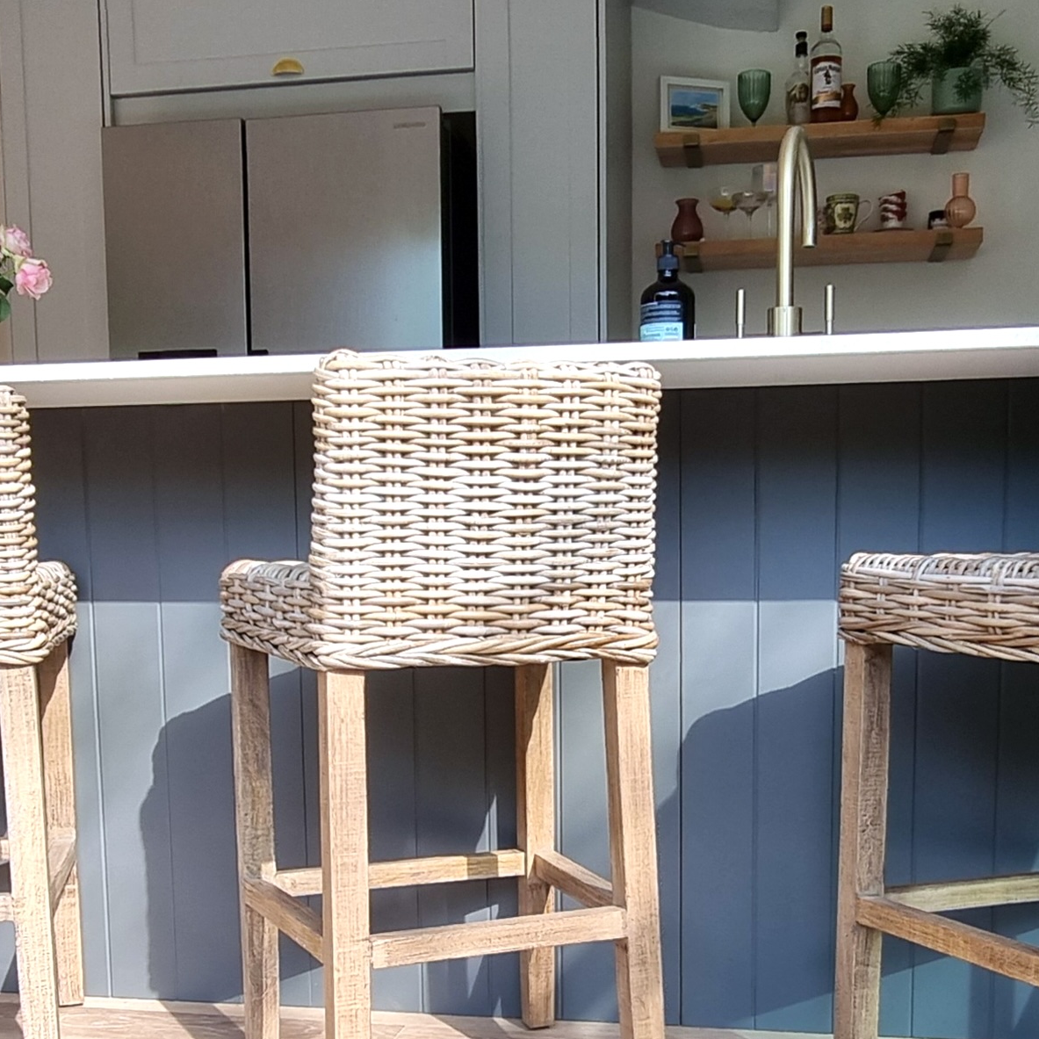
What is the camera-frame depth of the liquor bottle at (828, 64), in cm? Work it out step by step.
Opposite edges: (827, 5), (827, 122)
Physical span across the line of sight ≈ 33.2 cm
Span in the image = 122 - 5 = 117 px
Focal length ≈ 1220 px
Depth = focal length * physical span / span in the image = 1220 * 33.2 / 117 = 346.2 cm
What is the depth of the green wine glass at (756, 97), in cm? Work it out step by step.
Opposite edges: (754, 68), (754, 125)
Physical span across the line of sight ≈ 16.2 cm
Span in the image = 125 - 68 = 57 px
Depth = focal length * physical span / span in the image = 1220 * 16.2 / 57 = 346.7 cm
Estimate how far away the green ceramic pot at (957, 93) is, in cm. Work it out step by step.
Opposite edges: (931, 90), (983, 90)
Physical span across the line of sight ≈ 14.7 cm
Span in the image = 983 - 931 = 52 px
Depth = focal length * physical span / span in the image = 1220 * 14.7 / 52 = 344.9 cm
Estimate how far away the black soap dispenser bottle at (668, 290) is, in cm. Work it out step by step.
Opposite edges: (665, 240), (665, 340)
Physical span across the line of sight ≈ 15.4 cm
Span in the image = 340 - 240 = 100 px
Depth = focal length * physical span / span in the image = 1220 * 15.4 / 100 = 187.9 cm
